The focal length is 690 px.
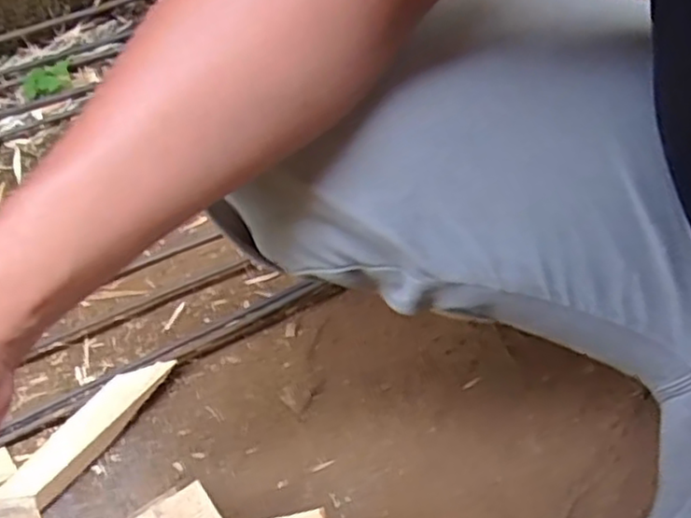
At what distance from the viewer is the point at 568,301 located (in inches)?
16.77

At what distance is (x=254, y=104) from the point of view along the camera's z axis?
303 mm

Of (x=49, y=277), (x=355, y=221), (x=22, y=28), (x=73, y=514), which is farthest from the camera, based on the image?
(x=22, y=28)

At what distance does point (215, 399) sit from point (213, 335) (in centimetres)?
6.5

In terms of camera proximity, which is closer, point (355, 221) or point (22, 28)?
point (355, 221)

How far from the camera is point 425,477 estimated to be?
24.25 inches

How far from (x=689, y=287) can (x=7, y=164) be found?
0.704 meters

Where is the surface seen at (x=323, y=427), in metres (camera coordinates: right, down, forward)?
(-0.021, 0.159, 0.642)

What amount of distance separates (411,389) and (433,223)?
1.001 feet

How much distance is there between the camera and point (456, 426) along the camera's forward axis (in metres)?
0.638

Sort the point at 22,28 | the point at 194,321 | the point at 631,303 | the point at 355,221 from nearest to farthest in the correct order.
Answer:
the point at 355,221 → the point at 631,303 → the point at 194,321 → the point at 22,28

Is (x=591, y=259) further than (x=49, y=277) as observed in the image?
Yes

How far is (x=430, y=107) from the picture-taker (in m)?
0.370

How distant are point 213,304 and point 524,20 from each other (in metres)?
0.434

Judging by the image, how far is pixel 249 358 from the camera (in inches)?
26.78

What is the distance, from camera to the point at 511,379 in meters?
0.661

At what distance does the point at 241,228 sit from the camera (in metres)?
0.428

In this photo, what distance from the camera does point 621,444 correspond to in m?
0.638

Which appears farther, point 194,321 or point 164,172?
point 194,321

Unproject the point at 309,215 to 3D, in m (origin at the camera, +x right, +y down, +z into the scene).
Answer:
(-0.021, -0.024, 0.382)

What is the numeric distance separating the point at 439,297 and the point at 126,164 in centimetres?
21.0

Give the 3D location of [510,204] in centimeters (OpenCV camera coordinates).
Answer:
(8.9, -2.9, 39.4)
